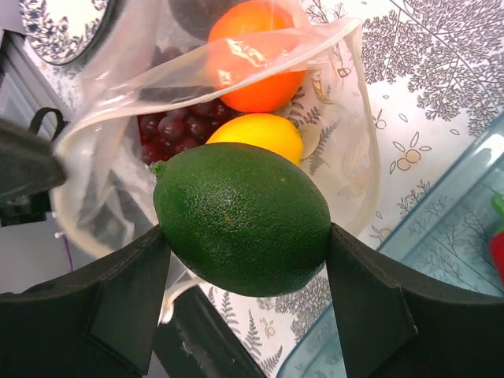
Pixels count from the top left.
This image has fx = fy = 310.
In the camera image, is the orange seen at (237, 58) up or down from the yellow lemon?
up

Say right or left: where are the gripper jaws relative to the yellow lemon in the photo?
left

